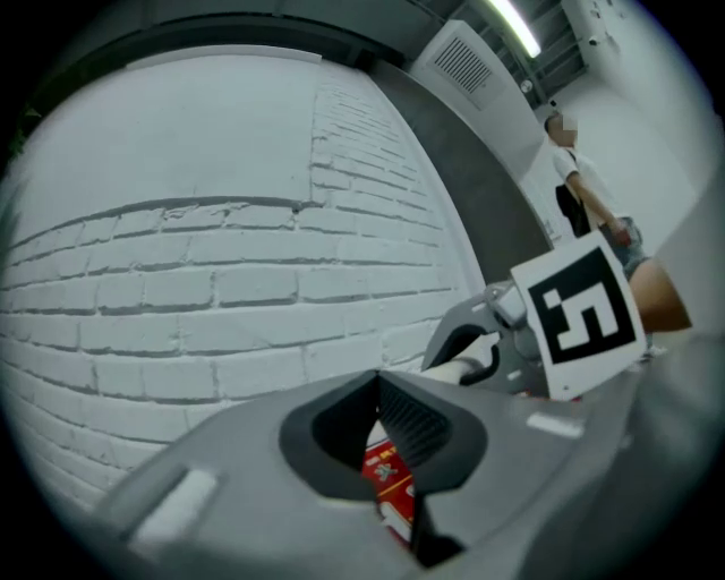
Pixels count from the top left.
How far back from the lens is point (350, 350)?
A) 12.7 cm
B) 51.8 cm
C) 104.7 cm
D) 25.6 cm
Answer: D)
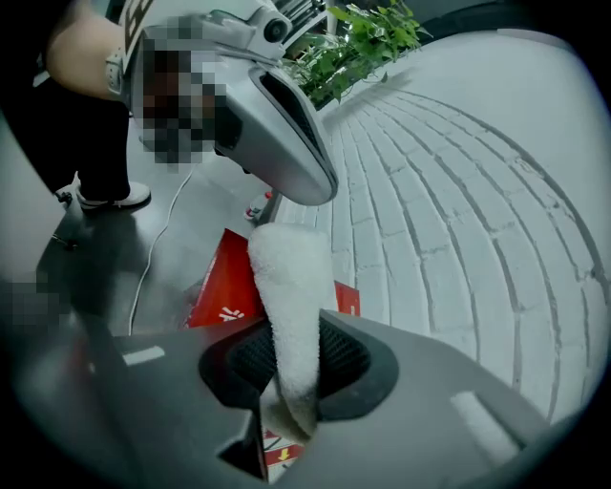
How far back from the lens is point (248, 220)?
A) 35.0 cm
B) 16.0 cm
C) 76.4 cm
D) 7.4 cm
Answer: C)
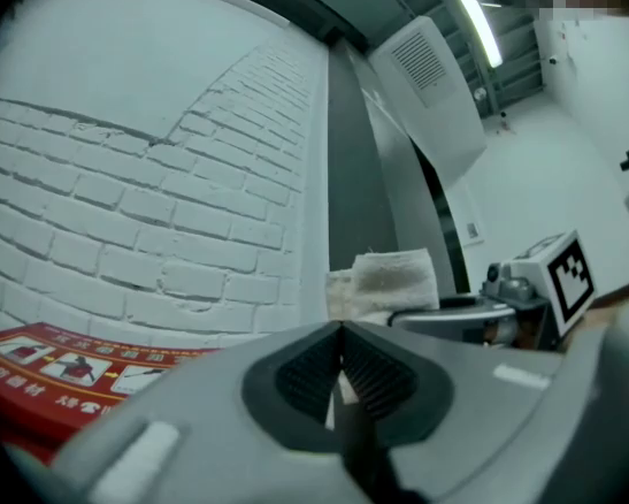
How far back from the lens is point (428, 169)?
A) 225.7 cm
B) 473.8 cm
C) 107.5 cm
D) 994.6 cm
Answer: A)
